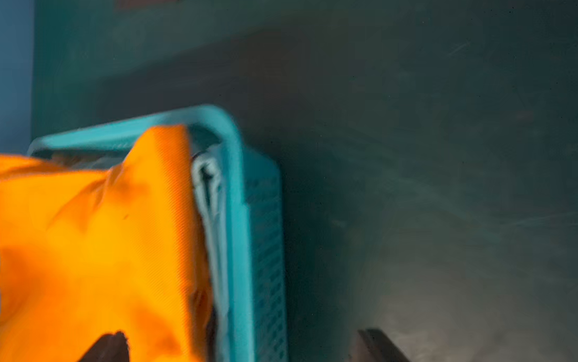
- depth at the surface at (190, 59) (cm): 38.7
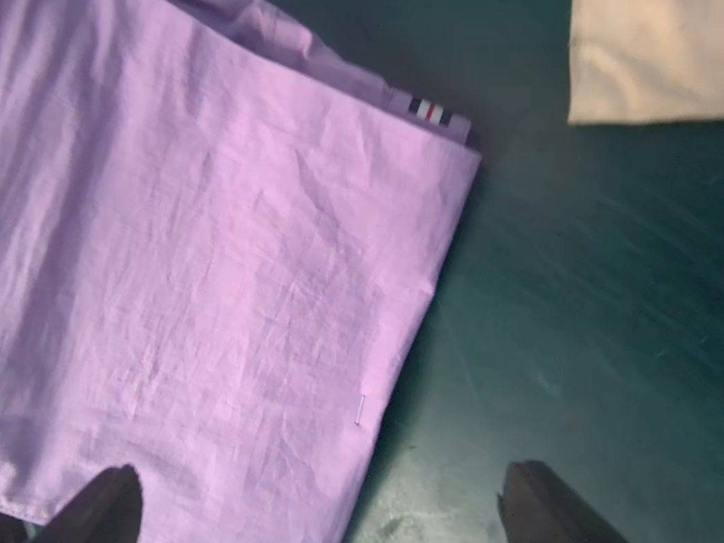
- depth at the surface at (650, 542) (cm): 16.8
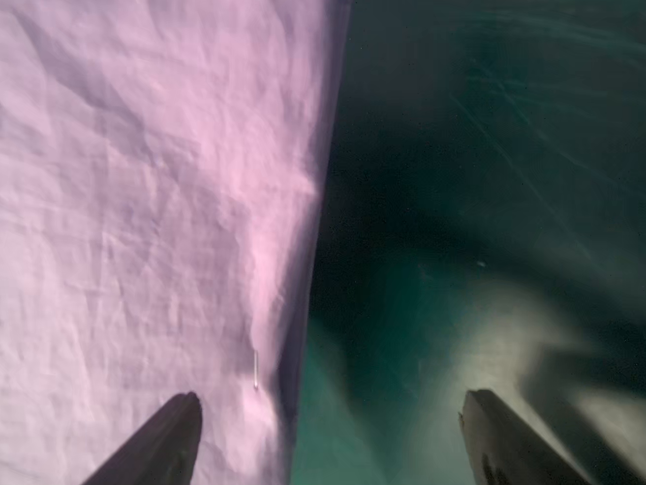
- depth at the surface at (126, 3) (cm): 7.9
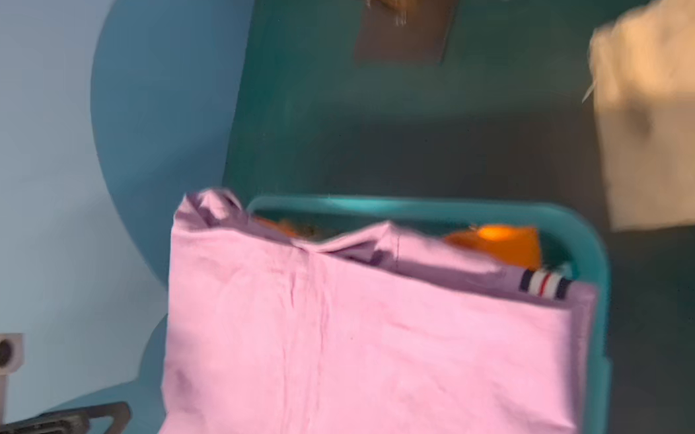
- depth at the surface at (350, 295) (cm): 25.1
